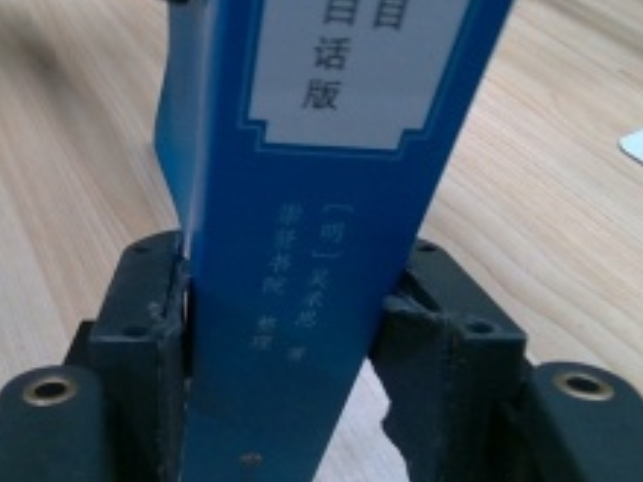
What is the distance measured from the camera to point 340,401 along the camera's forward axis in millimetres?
99

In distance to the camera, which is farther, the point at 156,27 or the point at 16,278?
the point at 156,27

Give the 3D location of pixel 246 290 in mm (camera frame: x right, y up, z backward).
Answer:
(-10, -6, -81)

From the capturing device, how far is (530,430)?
0.071 m

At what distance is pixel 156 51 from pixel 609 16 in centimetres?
29.8

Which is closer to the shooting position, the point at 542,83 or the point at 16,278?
the point at 16,278

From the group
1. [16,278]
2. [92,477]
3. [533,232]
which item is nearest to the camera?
[92,477]

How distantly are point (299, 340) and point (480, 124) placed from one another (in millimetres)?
250

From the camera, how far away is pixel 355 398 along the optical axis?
7.51 inches

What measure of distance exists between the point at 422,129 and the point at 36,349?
0.152m

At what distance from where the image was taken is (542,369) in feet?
0.245

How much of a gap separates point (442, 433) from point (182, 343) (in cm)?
3.4

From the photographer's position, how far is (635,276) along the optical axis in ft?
0.835

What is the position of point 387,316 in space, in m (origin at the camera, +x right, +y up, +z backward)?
(0.008, -0.010, -0.087)

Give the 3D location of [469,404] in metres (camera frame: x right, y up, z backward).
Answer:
(0.017, -0.019, -0.077)

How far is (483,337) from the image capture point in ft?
0.243

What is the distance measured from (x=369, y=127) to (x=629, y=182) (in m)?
0.266

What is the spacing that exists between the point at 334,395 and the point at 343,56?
54 mm

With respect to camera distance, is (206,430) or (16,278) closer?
(206,430)

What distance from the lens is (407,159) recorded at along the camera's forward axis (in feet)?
0.238

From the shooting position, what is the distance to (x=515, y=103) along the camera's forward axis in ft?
1.101

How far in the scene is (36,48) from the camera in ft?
0.992

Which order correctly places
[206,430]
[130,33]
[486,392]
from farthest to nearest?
[130,33] > [206,430] > [486,392]
